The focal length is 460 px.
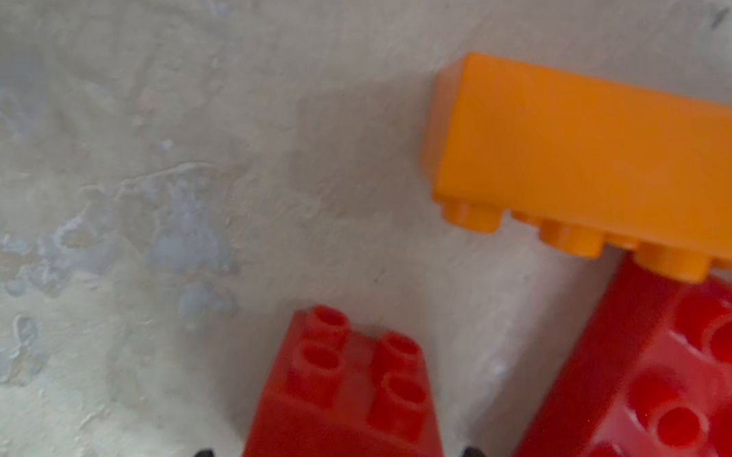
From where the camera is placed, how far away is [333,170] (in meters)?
0.098

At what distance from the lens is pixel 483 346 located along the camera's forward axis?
0.105 meters

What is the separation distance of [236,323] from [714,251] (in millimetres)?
90

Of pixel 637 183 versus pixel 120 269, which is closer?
pixel 637 183

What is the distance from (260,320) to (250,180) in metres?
0.031

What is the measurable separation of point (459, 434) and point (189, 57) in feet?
0.327

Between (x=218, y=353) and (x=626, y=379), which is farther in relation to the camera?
(x=218, y=353)

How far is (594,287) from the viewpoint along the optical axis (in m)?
0.102

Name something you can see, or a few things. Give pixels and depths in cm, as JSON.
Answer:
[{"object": "orange brick", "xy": [679, 173], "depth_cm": 6.6}]

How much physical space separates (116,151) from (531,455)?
111mm

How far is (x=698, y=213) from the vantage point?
0.067 meters

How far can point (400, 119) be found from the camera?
0.095 meters

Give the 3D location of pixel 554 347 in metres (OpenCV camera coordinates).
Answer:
(0.041, 0.024, 0.105)

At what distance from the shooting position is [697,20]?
9.0 cm

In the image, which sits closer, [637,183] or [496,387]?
[637,183]

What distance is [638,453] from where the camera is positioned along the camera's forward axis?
0.088 meters

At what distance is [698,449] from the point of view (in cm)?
8.8

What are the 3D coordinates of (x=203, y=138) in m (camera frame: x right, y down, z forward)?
(-0.036, -0.018, 0.097)
